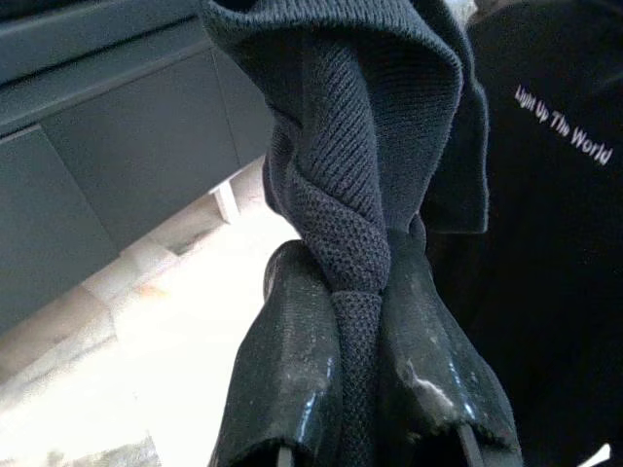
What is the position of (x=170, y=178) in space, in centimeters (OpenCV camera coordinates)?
(-33.1, -12.8, 90.3)

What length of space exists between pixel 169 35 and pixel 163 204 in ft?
1.214

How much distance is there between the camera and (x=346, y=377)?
61 millimetres

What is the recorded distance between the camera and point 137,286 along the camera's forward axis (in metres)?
1.067

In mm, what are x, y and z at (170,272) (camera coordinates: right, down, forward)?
(-400, 107, 1092)

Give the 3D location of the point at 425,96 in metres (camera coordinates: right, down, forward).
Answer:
(0.022, -0.027, 0.078)

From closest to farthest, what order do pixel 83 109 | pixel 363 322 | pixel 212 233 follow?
pixel 363 322 < pixel 83 109 < pixel 212 233

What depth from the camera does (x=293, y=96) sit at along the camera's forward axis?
2.89 inches

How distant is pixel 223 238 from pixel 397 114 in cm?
112.5

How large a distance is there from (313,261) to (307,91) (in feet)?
0.098

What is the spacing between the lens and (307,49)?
6.4 centimetres

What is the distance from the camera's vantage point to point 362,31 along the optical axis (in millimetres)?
64

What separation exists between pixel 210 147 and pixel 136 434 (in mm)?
648

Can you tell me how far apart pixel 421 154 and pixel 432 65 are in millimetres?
20

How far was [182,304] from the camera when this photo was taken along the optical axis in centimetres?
101.8

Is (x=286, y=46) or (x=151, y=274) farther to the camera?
(x=151, y=274)

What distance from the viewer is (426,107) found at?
0.080m

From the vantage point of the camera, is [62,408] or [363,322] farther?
[62,408]

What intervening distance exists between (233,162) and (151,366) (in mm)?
533

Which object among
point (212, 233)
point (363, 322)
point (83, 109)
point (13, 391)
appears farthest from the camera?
point (212, 233)

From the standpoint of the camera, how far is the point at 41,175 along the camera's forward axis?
0.683m

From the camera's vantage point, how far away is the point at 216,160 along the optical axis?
98.5cm

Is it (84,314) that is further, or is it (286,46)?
(84,314)
